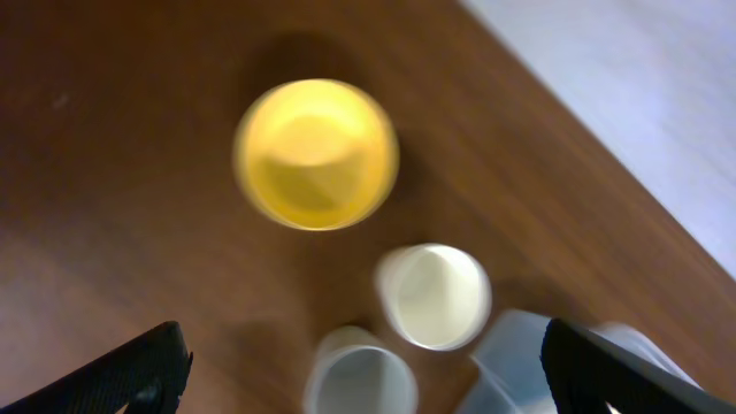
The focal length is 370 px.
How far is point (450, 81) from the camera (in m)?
0.366
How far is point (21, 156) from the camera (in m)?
0.299
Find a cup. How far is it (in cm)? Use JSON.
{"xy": [432, 285], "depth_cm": 35.9}
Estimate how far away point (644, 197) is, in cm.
40.9
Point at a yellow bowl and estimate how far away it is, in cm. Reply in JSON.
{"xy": [315, 139], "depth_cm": 33.8}
